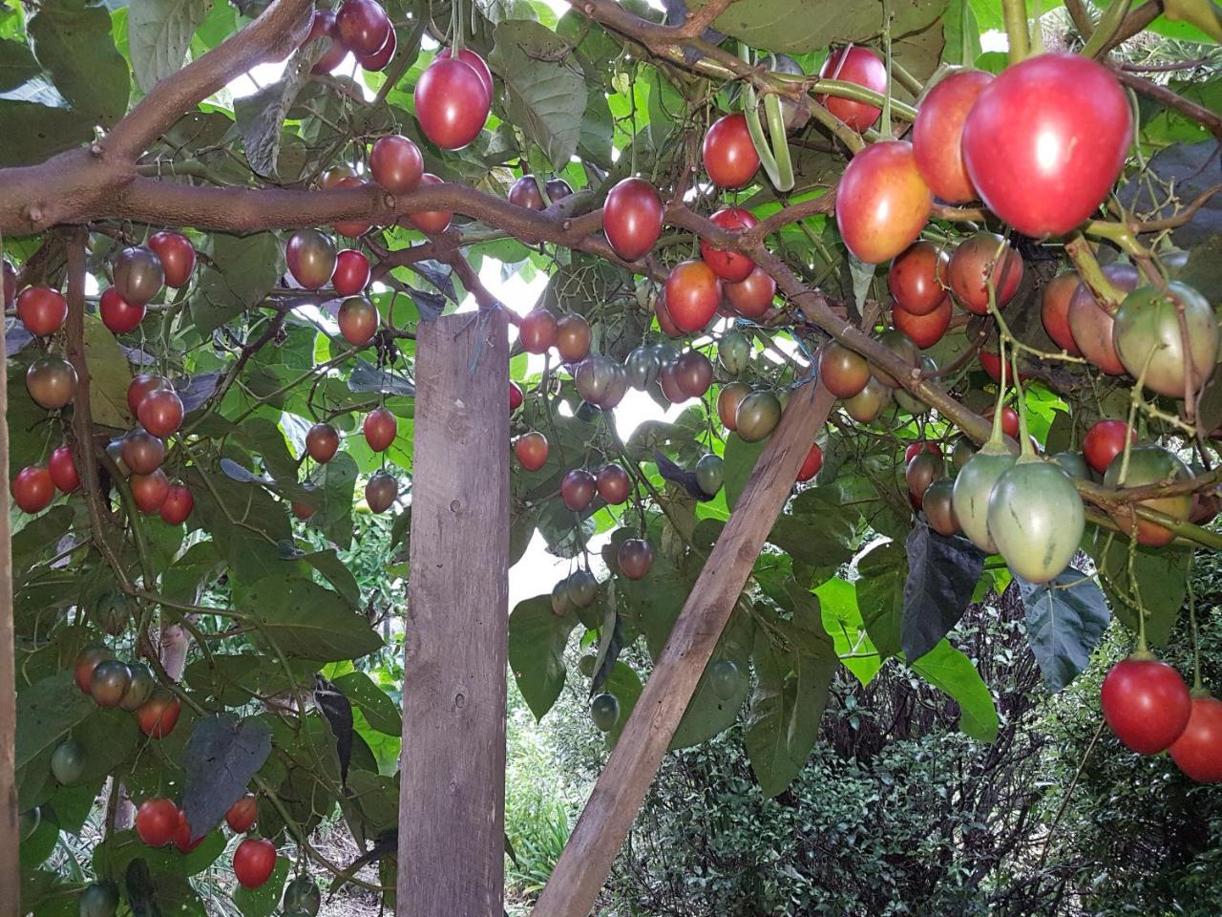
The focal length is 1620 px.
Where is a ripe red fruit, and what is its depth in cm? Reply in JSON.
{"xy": [1048, 142], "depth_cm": 60.0}
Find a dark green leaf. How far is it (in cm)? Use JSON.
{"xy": [1063, 624], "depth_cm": 104.4}
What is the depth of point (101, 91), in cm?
99.6
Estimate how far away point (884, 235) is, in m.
0.671
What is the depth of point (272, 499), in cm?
125.0
